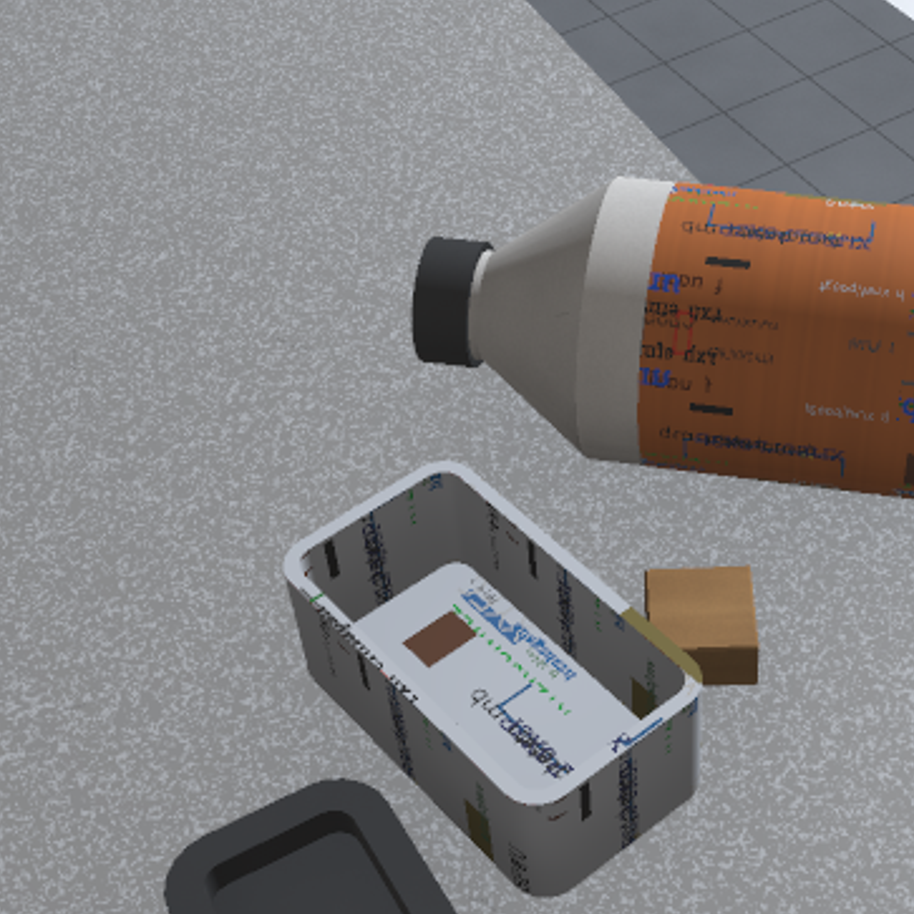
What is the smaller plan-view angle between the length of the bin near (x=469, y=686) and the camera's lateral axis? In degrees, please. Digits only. 52
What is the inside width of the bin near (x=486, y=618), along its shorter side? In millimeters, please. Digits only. 41
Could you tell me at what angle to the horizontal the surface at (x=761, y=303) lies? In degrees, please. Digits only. 36
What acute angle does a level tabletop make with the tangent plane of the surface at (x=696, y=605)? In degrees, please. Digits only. 0
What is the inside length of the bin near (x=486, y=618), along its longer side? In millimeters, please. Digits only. 80
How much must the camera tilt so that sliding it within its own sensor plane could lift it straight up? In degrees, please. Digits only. 45
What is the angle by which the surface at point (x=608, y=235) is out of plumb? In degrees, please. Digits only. 76
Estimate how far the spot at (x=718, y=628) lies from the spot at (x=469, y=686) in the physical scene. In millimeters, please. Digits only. 56
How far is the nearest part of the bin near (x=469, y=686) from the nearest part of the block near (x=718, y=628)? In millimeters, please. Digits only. 5
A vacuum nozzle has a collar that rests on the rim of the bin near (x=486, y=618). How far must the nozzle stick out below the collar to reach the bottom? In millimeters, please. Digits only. 30
